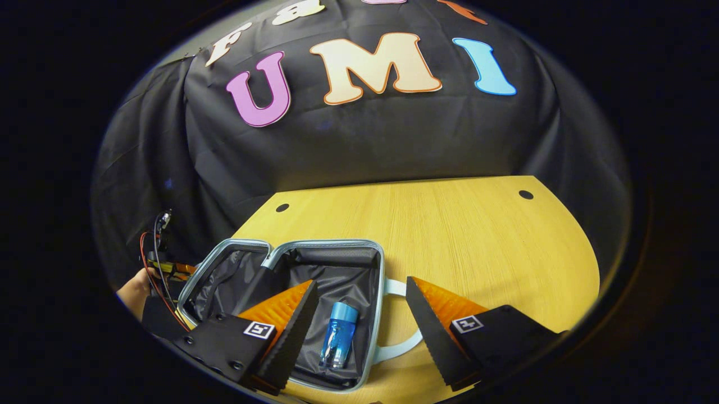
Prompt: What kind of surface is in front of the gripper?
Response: It is a light wooden table top.

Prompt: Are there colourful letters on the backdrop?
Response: Yes, there are colourful letters on it.

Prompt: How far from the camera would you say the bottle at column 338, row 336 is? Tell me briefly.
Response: The camera is 20.5 cm from the bottle at column 338, row 336.

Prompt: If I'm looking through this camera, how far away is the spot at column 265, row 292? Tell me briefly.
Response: Its depth is about 26.9 cm.

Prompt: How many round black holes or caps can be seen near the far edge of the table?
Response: Two.

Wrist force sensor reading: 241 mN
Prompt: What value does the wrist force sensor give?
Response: The wrist force sensor reads 241 mN.

